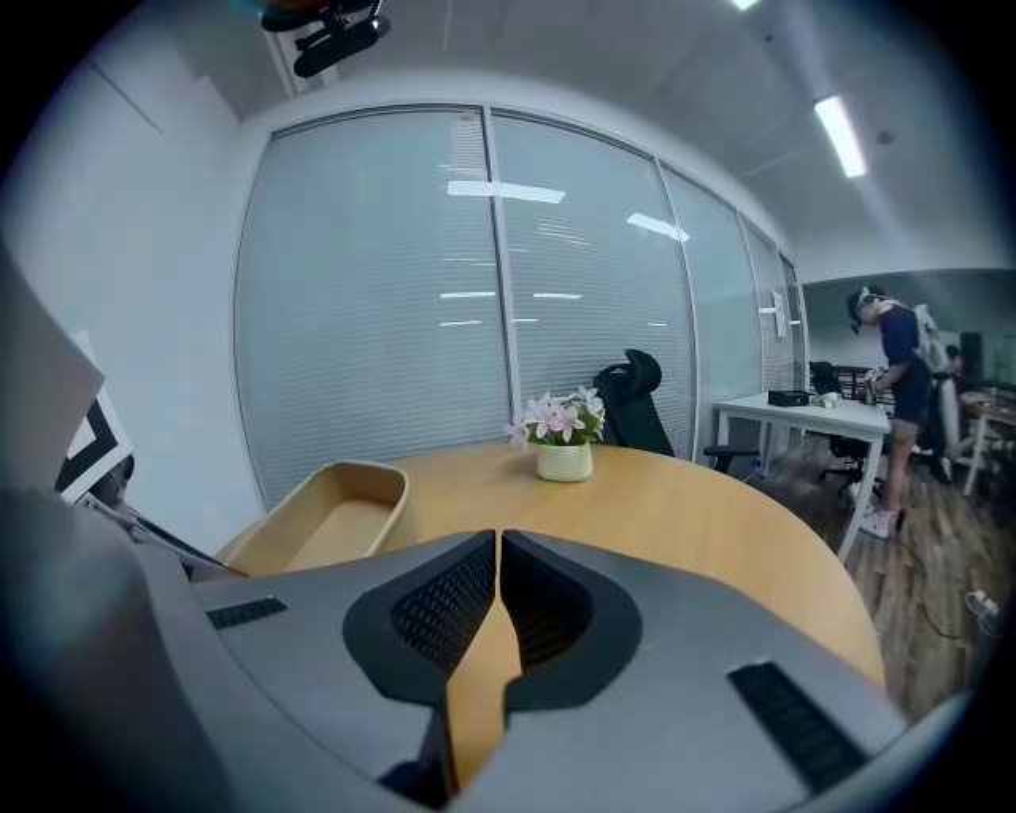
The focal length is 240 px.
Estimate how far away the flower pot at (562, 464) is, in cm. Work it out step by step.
Real span ≈ 11.6 cm
Edges: (537, 464), (591, 462)
Span in the image = √((591 − 537)² + (464 − 462)²) = 54 px
Distance from the camera = focal length × real span ÷ span in the image = 240 × 11.6 ÷ 54 = 51.6 cm
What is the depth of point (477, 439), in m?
0.89
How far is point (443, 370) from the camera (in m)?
0.83
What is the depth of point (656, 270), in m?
1.01
